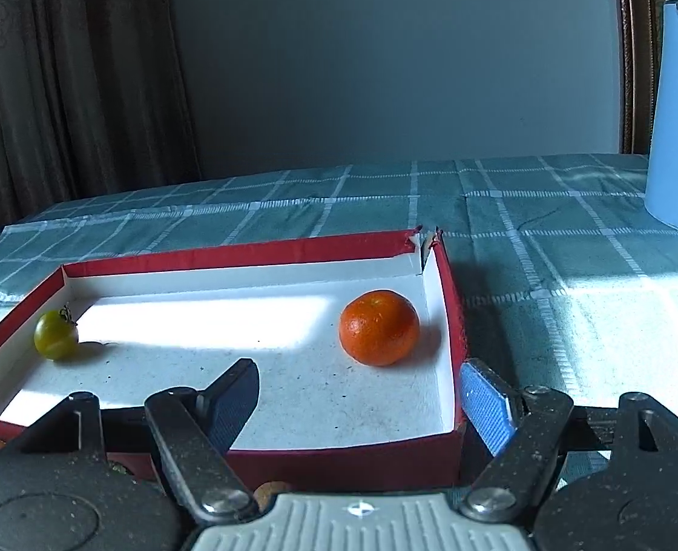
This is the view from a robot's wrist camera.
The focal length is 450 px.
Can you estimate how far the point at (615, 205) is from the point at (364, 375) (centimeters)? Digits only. 33.8
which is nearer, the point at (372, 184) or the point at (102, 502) point at (102, 502)
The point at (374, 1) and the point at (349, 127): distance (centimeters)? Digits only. 33.9
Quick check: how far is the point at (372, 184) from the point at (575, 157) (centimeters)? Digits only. 30.6
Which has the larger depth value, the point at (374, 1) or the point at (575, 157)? point at (374, 1)
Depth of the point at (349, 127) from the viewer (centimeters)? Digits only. 114.3
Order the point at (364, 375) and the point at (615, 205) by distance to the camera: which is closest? point at (364, 375)
